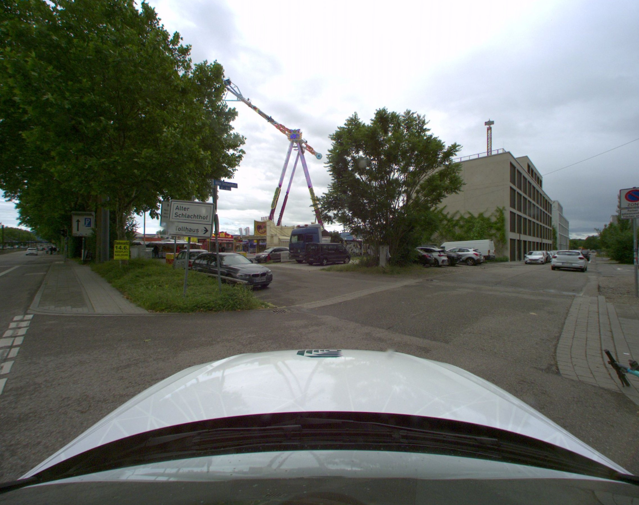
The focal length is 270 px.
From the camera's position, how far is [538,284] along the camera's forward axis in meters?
11.1

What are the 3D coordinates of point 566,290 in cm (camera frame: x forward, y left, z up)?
(975, -869, -131)

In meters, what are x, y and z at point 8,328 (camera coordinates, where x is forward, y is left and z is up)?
(5.04, 5.82, -1.40)

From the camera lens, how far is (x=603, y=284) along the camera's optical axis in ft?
37.4

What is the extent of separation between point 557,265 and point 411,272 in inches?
473

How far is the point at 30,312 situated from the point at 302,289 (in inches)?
295

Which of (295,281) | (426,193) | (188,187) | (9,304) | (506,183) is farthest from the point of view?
(506,183)

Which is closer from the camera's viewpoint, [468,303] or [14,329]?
[14,329]

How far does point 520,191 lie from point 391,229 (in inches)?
1380

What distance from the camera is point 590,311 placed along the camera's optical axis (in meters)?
6.59

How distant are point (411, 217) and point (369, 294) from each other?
7662mm

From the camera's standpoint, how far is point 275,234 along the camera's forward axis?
135ft

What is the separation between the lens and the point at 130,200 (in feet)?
44.1

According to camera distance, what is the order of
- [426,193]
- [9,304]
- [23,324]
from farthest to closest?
[426,193] → [9,304] → [23,324]

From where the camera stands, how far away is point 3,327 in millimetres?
5178

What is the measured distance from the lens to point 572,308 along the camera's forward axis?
22.6 ft

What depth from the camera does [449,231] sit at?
4111 cm

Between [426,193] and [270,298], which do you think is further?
[426,193]

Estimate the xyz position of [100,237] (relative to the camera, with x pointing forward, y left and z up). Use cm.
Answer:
(1834, 1490, 100)

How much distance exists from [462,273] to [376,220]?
598 cm

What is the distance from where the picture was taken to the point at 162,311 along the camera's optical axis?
6.91 meters

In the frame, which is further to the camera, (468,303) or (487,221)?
(487,221)

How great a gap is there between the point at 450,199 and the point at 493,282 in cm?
3314
